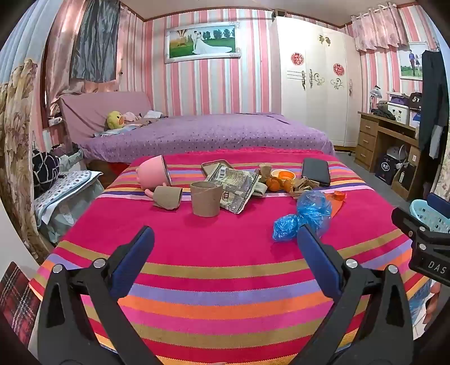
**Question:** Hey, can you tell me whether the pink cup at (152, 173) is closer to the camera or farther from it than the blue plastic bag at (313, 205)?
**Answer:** Farther

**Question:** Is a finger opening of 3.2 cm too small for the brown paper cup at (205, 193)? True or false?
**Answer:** True

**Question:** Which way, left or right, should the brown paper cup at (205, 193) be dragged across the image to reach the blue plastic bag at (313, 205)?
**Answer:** Right

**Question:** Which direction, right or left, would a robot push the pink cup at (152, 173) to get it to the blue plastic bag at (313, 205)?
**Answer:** Right

